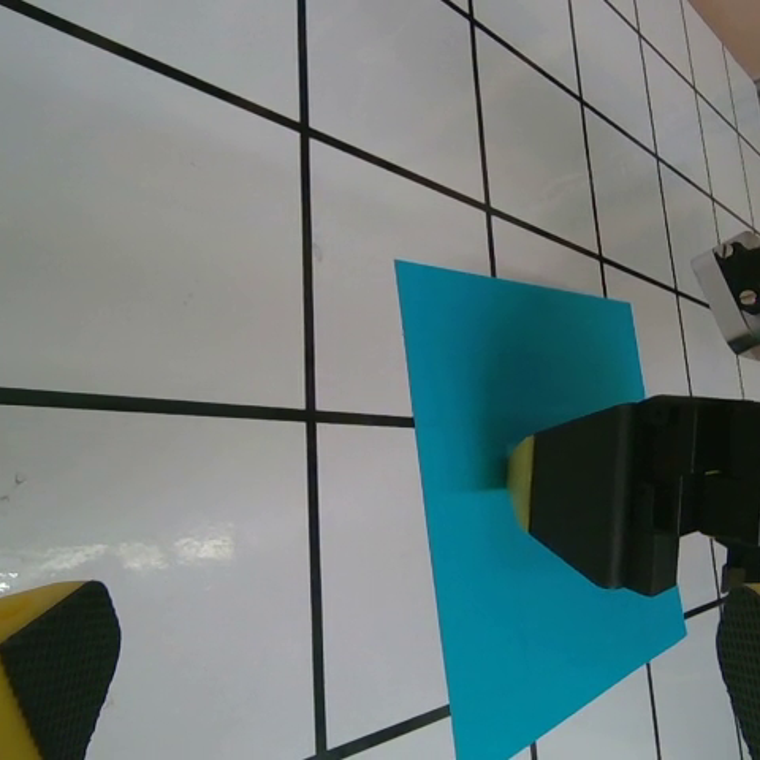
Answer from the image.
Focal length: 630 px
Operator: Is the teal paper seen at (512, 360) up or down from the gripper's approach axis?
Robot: down
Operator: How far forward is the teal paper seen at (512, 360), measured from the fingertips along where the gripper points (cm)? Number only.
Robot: 18.5
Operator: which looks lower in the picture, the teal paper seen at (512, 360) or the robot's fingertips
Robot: the robot's fingertips
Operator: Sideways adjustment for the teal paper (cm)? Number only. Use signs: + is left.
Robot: -4.3
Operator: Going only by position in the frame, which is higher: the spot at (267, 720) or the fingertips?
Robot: the fingertips
